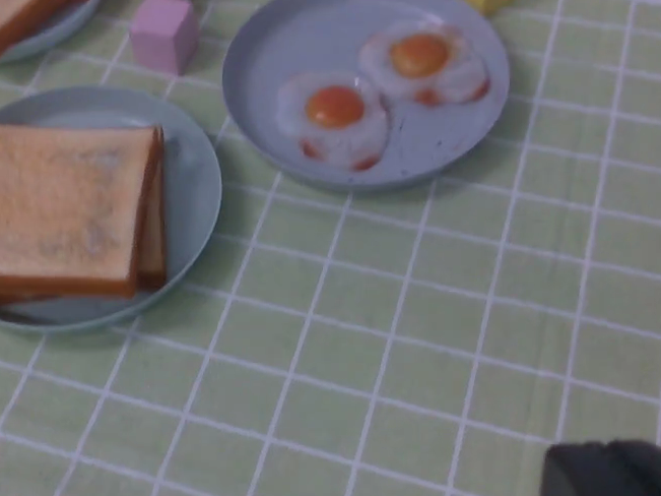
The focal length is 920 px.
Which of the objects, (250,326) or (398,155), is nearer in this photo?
(250,326)

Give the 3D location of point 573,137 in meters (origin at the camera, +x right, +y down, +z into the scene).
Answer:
(0.154, -0.070, 0.614)

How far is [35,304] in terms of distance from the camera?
52.9cm

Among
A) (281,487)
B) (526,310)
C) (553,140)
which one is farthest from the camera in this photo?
(553,140)

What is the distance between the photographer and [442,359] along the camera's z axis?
0.519 m

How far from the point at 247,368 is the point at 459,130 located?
217 mm

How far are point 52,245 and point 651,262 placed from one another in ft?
1.129

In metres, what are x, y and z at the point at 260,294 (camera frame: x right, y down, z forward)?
(-0.041, 0.027, 0.543)

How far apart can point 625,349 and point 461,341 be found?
0.088 m

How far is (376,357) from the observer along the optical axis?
51.8 cm

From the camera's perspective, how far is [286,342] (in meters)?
0.524

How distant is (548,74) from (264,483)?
0.346m

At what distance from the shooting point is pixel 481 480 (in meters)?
0.477

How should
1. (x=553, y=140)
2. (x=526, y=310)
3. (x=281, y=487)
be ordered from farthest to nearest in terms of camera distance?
(x=553, y=140) > (x=526, y=310) > (x=281, y=487)

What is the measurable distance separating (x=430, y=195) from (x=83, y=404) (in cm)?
24.7

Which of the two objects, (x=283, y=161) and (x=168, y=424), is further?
(x=283, y=161)

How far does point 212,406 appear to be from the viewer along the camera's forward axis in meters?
0.499

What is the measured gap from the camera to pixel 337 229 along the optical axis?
570mm

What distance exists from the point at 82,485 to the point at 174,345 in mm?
95

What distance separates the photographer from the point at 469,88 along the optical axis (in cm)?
62.8

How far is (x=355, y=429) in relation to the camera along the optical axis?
0.492 m

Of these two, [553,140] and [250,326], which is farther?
[553,140]

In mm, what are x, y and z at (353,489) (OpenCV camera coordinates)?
(12, 124, 473)
